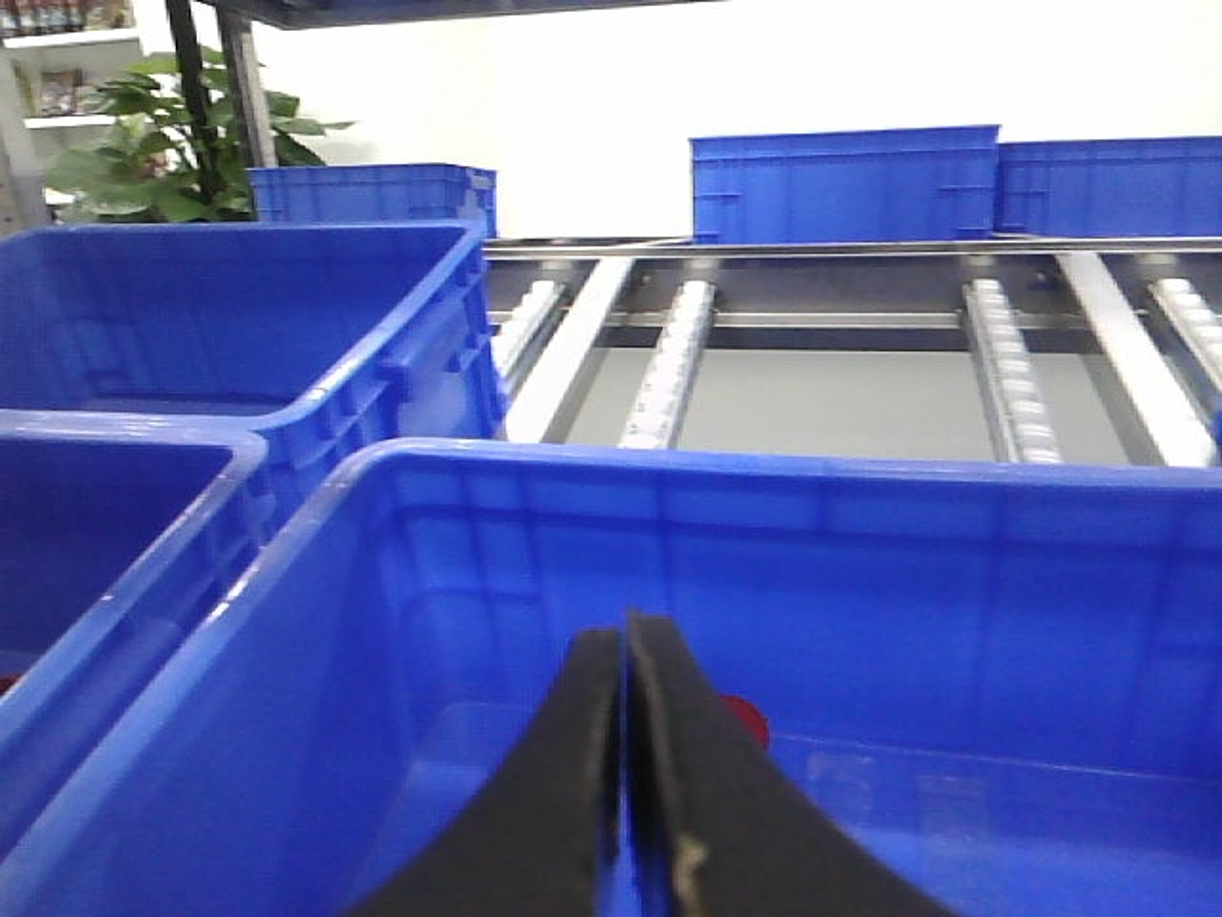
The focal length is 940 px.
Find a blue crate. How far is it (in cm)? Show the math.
Position in the image: (863, 186)
Opposite edges: (696, 193), (993, 181)
Span in pixels = sqrt((993 - 696)^2 + (193 - 181)^2) = 297 px
Actual span ≈ 41.1 cm
Distance from the camera = focal length * actual span / span in pixels = 940 * 41.1 / 297 = 130.1 cm
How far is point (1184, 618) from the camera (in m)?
0.39
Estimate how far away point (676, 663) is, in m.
0.10
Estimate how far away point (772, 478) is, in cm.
39.4
